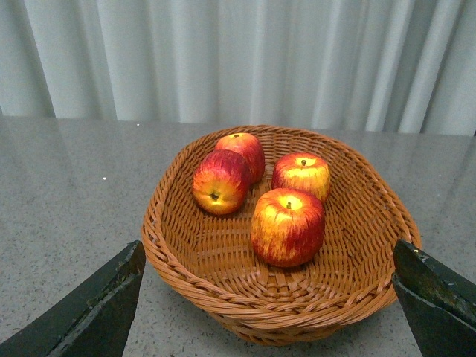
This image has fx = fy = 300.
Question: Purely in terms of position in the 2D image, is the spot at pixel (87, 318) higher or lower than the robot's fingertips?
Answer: Lower

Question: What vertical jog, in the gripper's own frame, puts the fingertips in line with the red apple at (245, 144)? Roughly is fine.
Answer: Down 8 cm

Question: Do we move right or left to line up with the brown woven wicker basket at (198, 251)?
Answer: Left

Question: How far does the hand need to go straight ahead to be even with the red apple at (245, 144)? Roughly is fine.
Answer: Roughly 27 cm

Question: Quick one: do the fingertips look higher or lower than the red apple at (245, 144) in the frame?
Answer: Lower

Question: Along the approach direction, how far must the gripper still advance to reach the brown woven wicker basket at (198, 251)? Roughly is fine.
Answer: Roughly 15 cm

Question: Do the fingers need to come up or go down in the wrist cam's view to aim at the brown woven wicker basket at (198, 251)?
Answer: Down

